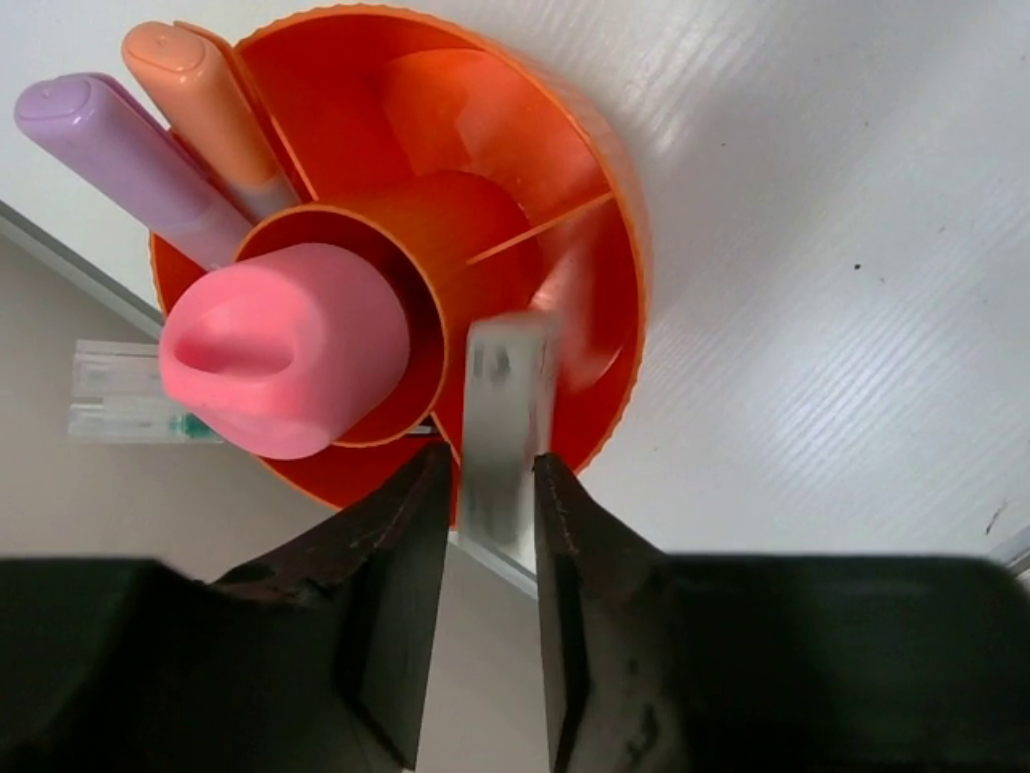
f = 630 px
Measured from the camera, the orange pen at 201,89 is 14.0 centimetres away.
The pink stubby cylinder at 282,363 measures 4.7 centimetres across.
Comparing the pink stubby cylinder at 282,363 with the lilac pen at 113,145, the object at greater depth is the lilac pen.
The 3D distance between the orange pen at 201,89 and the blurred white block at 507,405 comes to 9.9 centimetres.
